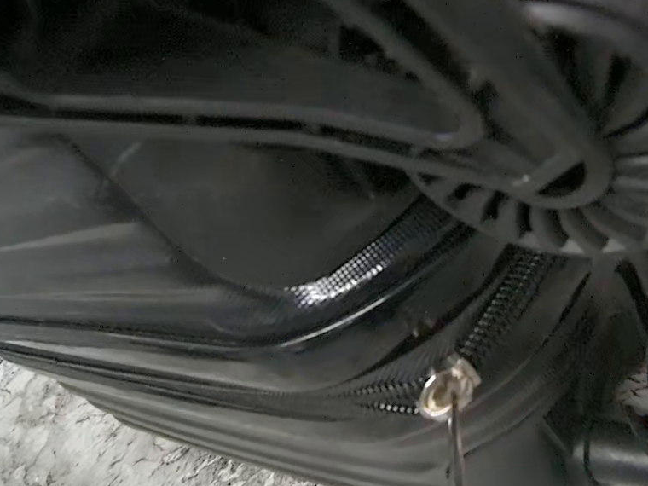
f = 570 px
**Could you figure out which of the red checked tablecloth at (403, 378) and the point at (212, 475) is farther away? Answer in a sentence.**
This image doesn't seem to have a red checked tablecloth in it.

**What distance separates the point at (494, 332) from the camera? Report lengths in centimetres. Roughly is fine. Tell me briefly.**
About 13 cm from the camera.

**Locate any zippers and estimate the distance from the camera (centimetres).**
(491, 313), 13 cm

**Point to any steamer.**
This photo doesn't show any steamer.

